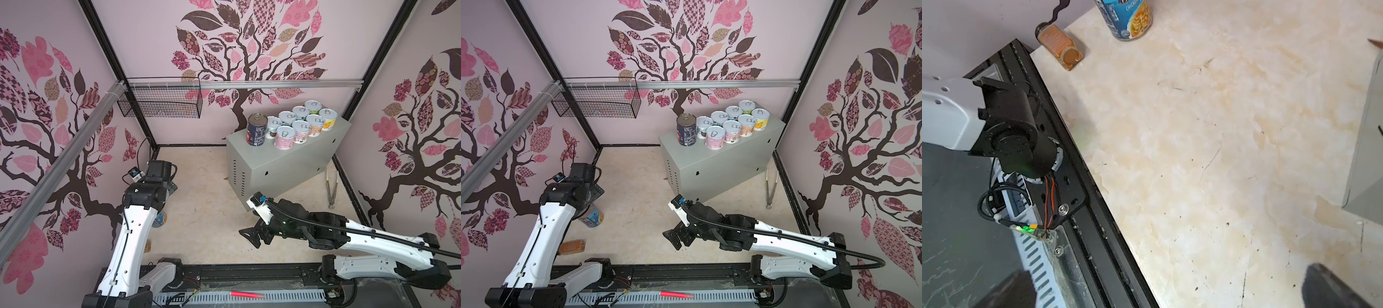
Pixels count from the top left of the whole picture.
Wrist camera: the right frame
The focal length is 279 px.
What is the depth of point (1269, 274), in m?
0.311
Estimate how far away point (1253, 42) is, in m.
0.456
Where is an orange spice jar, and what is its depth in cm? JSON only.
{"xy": [1061, 47], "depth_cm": 50.3}
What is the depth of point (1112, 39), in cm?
54.3
